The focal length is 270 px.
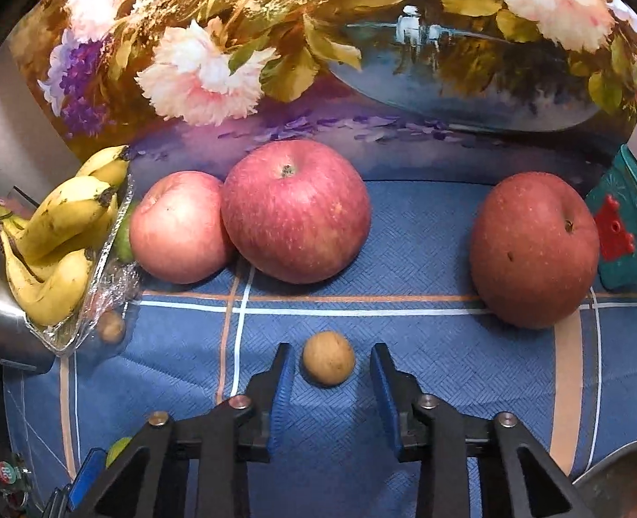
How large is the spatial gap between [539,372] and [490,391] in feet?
0.112

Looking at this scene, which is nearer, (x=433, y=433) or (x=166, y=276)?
(x=433, y=433)

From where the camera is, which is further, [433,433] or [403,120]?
[403,120]

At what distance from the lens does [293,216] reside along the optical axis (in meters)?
0.113

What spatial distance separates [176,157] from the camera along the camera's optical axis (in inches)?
6.52

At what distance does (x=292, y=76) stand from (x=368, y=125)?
51mm

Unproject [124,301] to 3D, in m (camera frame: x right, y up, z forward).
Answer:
(-0.143, -0.028, 0.160)

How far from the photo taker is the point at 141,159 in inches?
6.49

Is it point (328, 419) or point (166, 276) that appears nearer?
point (328, 419)

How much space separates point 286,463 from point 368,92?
0.204 meters

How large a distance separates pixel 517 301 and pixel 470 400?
5.8cm

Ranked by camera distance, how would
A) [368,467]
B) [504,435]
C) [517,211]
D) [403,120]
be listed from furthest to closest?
[403,120]
[368,467]
[517,211]
[504,435]

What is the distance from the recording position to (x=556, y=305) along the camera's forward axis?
0.273 feet

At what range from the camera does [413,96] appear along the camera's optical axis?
11.9 centimetres

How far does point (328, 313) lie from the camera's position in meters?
0.145

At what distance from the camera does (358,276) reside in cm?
15.1

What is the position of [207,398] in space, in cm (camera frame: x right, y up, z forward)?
(-6.9, -8.4, 14.0)

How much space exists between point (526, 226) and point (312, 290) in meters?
0.113

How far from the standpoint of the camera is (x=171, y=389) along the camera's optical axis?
0.147m

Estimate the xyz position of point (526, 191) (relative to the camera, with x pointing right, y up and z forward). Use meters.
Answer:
(0.086, 0.031, 0.086)

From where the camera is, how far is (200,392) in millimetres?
142

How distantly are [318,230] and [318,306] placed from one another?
50mm

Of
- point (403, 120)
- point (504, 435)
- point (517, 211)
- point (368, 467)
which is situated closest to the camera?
point (504, 435)
